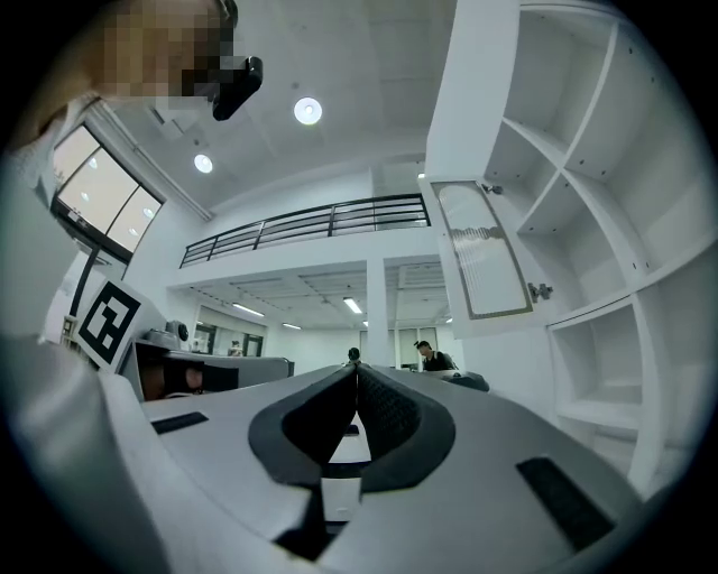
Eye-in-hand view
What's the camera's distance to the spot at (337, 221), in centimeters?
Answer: 270.7 cm.
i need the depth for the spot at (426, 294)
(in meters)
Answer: 3.507 m.
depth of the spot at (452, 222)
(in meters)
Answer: 0.519 m.
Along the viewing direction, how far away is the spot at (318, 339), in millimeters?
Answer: 5883 mm.
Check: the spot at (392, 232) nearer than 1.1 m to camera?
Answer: No.
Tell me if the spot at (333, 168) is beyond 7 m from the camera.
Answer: No.
